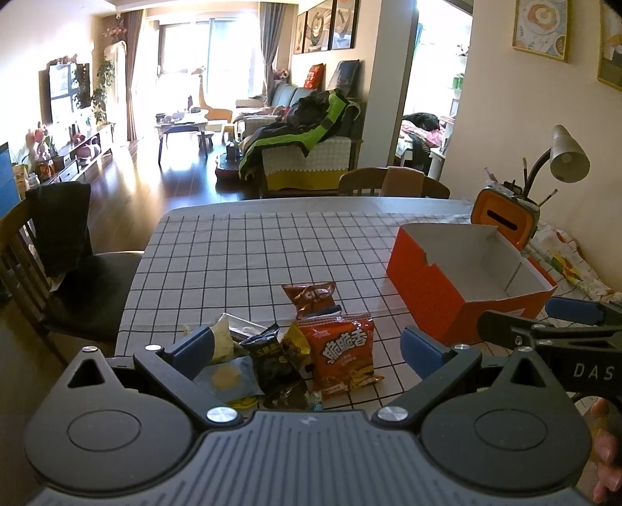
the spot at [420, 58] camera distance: 363cm
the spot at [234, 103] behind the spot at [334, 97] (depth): 216cm
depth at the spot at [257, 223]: 67cm
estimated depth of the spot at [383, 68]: 191cm
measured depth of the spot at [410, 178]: 102cm
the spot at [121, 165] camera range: 316cm
